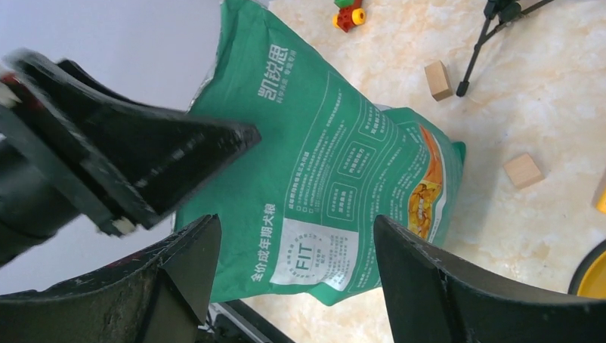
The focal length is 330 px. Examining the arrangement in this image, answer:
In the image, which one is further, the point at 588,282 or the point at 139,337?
the point at 588,282

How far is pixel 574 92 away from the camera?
381mm

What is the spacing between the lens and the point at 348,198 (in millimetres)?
275

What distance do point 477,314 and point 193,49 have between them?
2.791 ft

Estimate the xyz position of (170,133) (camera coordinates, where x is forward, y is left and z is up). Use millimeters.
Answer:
(178, 72, 21)

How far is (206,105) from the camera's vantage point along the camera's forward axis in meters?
0.22

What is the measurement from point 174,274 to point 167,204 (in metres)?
0.09

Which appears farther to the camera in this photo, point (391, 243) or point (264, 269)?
point (264, 269)

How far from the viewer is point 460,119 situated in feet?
1.52

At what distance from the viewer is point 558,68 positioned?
396 mm

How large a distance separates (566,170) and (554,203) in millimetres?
40

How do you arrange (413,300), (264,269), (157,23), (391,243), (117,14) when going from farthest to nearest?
1. (157,23)
2. (117,14)
3. (264,269)
4. (391,243)
5. (413,300)

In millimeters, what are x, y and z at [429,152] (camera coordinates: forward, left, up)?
(311, -121, 18)

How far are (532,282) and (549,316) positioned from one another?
414mm

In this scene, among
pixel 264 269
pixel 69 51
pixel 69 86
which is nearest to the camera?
pixel 69 86

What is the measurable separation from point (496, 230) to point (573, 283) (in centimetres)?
9.0

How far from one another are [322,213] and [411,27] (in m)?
0.43

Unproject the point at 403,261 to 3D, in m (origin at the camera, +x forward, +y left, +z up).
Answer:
(0.105, -0.032, -0.029)

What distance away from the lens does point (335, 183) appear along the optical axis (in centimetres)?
26.9

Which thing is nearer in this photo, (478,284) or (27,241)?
(478,284)

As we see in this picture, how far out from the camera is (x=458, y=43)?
19.15 inches

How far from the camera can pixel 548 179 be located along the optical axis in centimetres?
38.1

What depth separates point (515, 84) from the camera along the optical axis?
424mm
